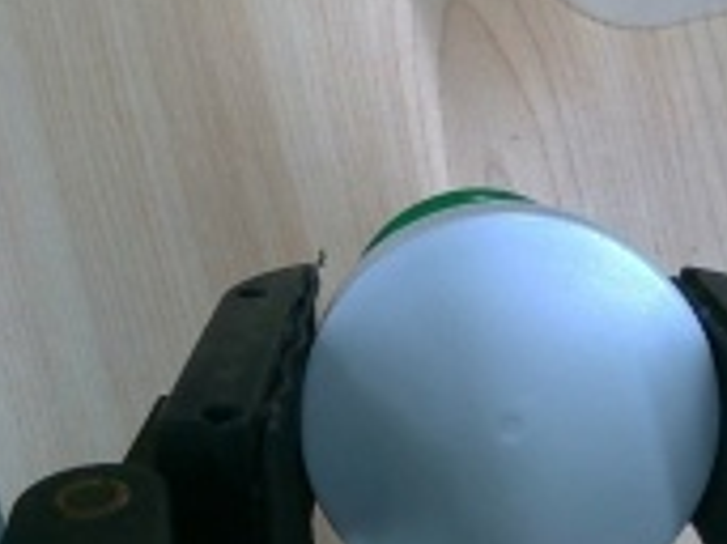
Please estimate how far the white cap near (503, 414) lies from pixel (142, 223). Use a full sentence.
Answer:
In the real scene, the white cap near (503, 414) and pixel (142, 223) are separated by 15.2 cm, point to point.
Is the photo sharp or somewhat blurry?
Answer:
Somewhat blurry
How far does pixel (588, 478) lie from the point of view of this shot? Use a full sentence.
Answer:
Pixel (588, 478) has a depth from the camera of 8.3 cm.
What's the depth of pixel (648, 99) in this frame? Use a full sentence.
Answer:
The distance from the camera to pixel (648, 99) is 21.3 cm.
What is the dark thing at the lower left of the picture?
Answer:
It is a black gripper finger.
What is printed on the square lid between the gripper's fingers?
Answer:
The lid is round rather than square, and no print can be seen on it.
how far away is the white cap near (503, 414) from the camera in this shot
Use a full sentence.
Answer:
The depth of the white cap near (503, 414) is 8.2 cm.
